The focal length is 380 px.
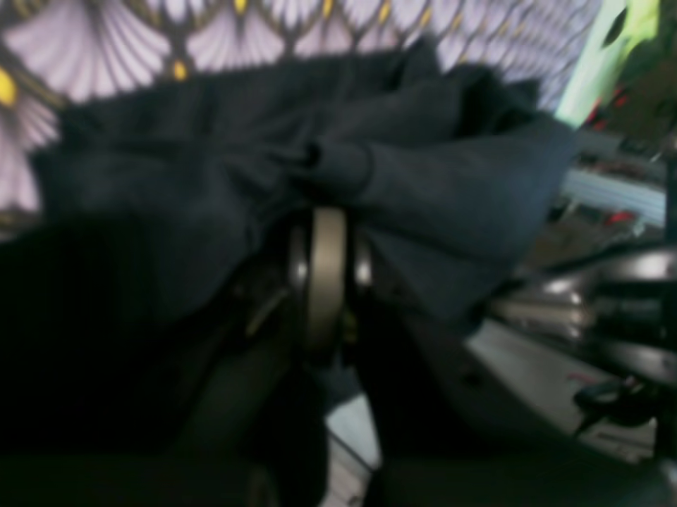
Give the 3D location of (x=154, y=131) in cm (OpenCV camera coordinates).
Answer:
(-4.4, -2.9, 8.9)

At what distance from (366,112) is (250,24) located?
0.05 metres

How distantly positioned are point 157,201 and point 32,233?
2.7cm

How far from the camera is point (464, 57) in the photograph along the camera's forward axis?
23.2 centimetres

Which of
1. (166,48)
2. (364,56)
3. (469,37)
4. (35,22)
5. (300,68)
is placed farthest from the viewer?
(469,37)

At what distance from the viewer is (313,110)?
130 millimetres

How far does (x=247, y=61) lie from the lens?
0.11 m

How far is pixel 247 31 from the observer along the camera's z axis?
0.10 meters

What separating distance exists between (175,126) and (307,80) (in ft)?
0.18

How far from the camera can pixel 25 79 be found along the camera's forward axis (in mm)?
70

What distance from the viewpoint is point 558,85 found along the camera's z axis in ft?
1.48

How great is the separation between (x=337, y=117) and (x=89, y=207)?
0.09m

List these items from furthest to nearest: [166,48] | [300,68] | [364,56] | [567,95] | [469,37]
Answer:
[567,95]
[469,37]
[364,56]
[300,68]
[166,48]

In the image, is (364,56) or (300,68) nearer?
(300,68)

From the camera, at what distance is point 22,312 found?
0.08 m

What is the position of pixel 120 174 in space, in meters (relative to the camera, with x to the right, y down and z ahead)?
(-0.048, -0.018, 0.082)

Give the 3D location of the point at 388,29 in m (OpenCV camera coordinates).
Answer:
(0.020, -0.092, 0.158)

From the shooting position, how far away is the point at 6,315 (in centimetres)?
8.0

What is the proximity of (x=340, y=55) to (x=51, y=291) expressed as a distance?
119 mm

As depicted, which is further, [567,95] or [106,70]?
[567,95]

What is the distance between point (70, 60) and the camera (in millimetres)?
75

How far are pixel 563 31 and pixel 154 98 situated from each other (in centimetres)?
42.2
